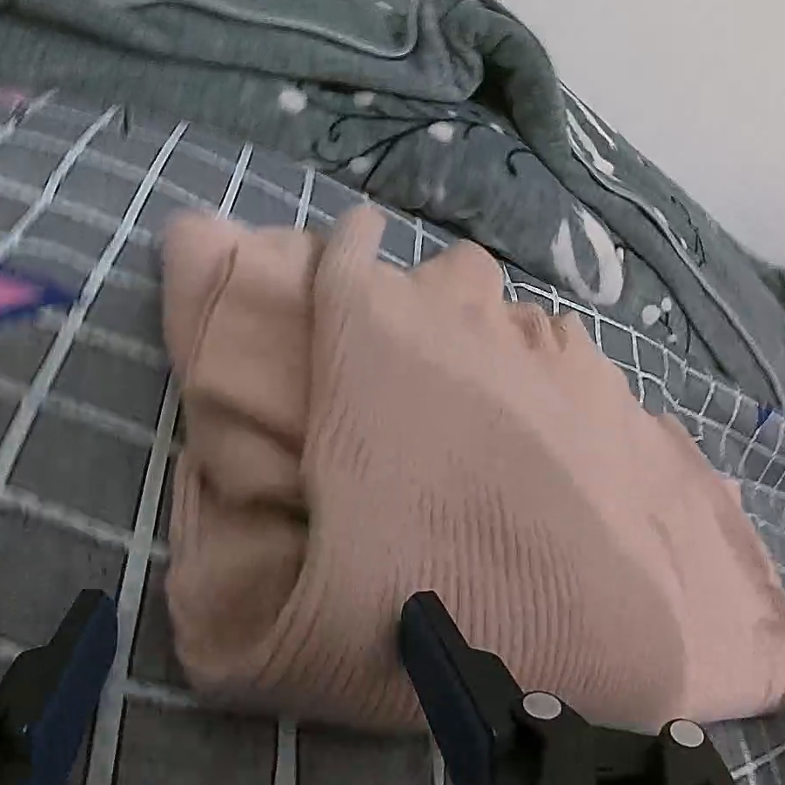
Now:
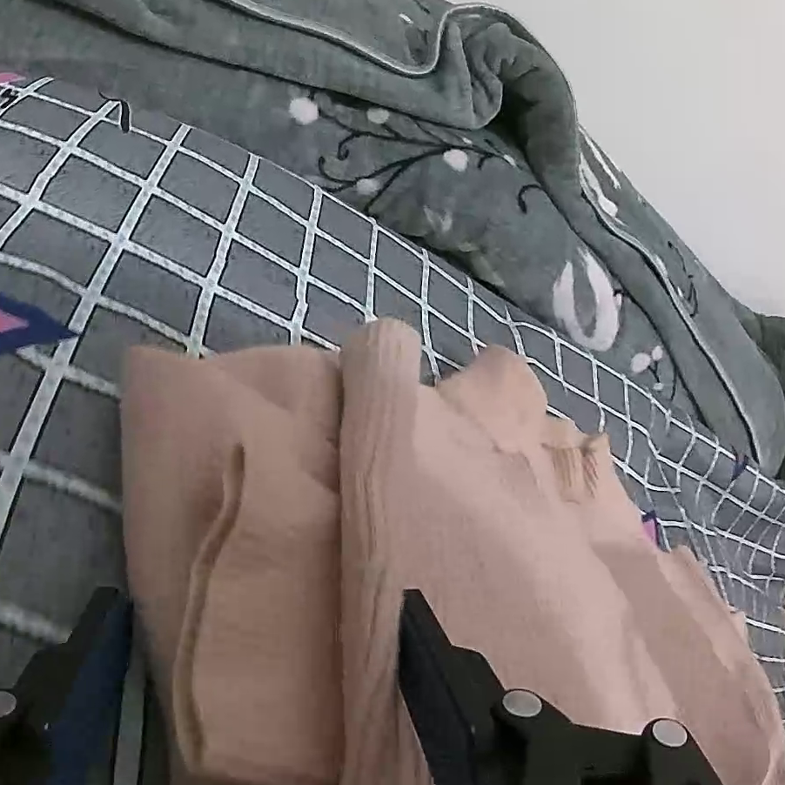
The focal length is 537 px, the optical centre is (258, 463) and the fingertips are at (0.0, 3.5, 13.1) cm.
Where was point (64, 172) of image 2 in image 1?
[75, 169]
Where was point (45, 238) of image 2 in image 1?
[60, 223]
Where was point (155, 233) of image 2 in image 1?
[158, 218]
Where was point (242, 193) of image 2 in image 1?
[236, 178]
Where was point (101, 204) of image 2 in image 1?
[109, 194]
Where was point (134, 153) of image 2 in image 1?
[136, 149]
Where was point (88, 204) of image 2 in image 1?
[97, 194]
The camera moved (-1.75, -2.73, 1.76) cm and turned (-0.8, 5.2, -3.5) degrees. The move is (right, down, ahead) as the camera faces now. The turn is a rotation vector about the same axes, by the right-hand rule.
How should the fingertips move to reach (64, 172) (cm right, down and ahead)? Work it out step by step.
Same point in image 1: (75, 169)
Lens distortion: too large to triangulate
Depth by eye ≈ 19.3 cm
Right of the camera ≈ -8.2 cm
Down from the camera ≈ -12.4 cm
Offset = (right, down, depth) - fingertips = (-8.2, -12.4, 19.3) - (0.0, 3.5, 13.1) = (-8.2, -15.9, 6.2) cm
Between the fingers? no
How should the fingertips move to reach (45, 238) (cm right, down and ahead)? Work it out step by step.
Same point in image 1: (60, 223)
Lens distortion: too large to triangulate
Depth by eye ≈ 17.7 cm
Right of the camera ≈ -8.0 cm
Down from the camera ≈ -8.4 cm
Offset = (right, down, depth) - fingertips = (-8.0, -8.4, 17.7) - (0.0, 3.5, 13.1) = (-8.0, -11.9, 4.6) cm
Between the fingers? no
